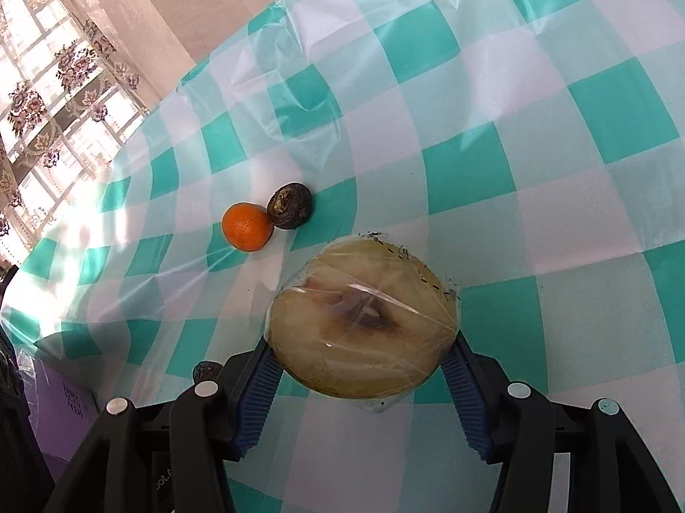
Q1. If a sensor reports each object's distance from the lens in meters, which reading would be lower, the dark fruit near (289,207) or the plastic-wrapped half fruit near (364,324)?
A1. the plastic-wrapped half fruit

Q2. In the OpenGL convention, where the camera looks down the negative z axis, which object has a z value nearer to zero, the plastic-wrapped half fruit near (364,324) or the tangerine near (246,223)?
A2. the plastic-wrapped half fruit

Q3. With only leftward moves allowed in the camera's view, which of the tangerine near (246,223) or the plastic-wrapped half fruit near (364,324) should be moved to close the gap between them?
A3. the plastic-wrapped half fruit

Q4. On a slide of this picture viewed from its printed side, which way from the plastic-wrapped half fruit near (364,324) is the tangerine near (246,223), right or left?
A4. left

